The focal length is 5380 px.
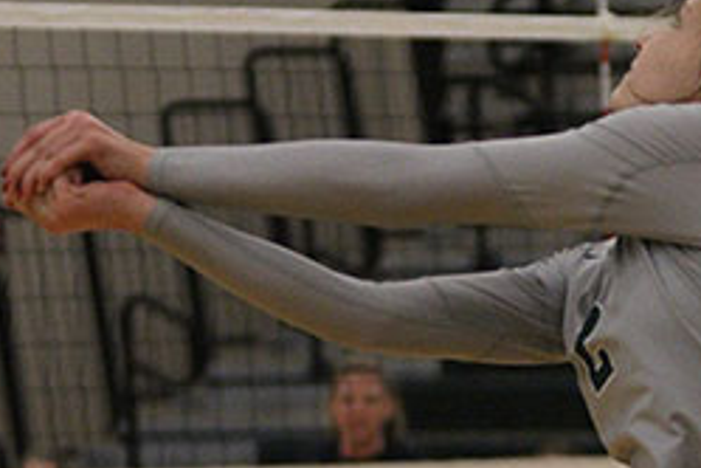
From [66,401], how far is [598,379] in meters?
16.3

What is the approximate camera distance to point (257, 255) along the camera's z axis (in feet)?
18.2

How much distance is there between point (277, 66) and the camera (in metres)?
24.0

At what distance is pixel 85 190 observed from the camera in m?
5.14

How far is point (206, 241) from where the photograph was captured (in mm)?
5359

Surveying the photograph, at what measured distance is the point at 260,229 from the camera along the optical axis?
21.7 meters

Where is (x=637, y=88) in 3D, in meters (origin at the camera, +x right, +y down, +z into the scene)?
(0.30, -0.15, 5.68)

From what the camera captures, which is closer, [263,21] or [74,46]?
[263,21]

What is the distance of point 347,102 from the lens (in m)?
22.3

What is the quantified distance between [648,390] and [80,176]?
23.9 inches

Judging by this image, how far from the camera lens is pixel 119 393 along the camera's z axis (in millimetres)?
21955

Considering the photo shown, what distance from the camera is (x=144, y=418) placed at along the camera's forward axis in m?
21.9

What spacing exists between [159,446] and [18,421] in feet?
3.86

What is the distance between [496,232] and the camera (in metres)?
22.7

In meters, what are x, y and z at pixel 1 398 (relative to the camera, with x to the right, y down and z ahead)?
(-1.37, 0.65, 21.20)

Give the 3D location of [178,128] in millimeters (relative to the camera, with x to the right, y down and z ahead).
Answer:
(-726, -446, 22811)

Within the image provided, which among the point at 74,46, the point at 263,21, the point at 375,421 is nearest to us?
the point at 263,21

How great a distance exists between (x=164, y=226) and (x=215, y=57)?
1809cm

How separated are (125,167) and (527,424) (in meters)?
16.0

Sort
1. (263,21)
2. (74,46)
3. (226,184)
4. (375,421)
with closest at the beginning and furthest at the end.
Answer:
(226,184), (263,21), (375,421), (74,46)

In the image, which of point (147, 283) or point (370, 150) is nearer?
point (370, 150)

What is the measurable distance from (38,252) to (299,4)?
342 centimetres

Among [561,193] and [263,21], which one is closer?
[561,193]
